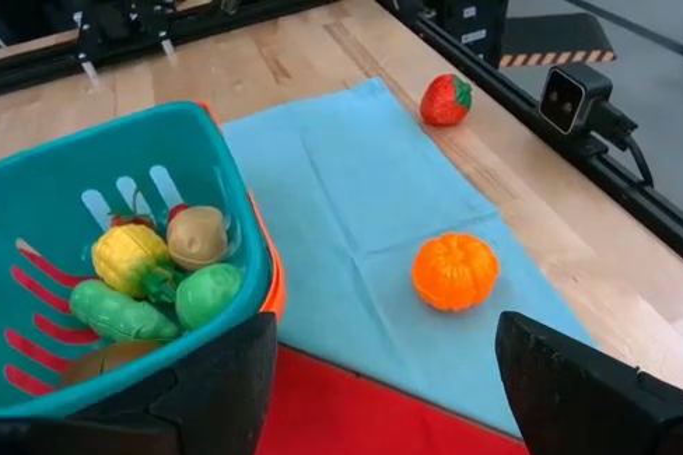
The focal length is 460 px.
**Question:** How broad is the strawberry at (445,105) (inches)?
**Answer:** 1.7

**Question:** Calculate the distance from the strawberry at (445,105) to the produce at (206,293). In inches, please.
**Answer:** 10.7

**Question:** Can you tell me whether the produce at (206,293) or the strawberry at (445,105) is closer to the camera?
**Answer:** produce

